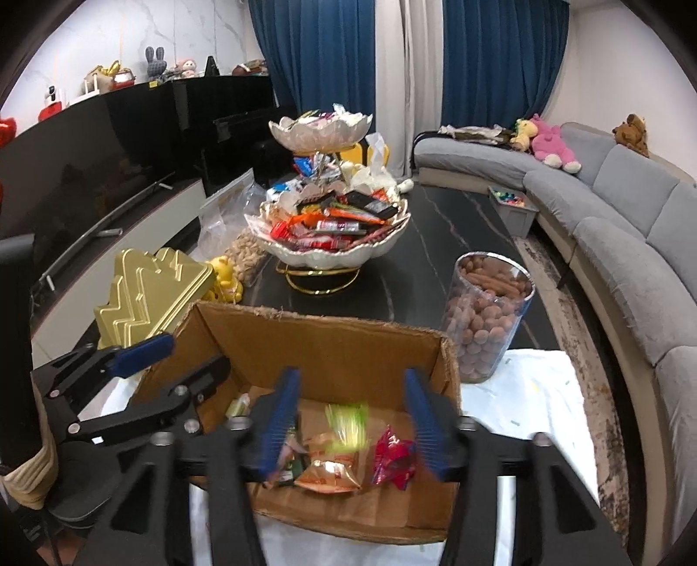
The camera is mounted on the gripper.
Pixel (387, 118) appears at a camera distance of 1.920 metres.
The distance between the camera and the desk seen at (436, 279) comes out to 0.486 metres.
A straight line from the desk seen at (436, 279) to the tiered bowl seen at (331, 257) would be 0.219 metres long.
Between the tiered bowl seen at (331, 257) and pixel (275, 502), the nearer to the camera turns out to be pixel (275, 502).
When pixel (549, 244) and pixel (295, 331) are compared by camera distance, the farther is pixel (549, 244).
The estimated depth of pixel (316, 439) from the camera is 0.254 metres.
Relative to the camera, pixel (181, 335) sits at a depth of 0.208 metres.
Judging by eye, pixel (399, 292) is 0.462 metres from the camera.
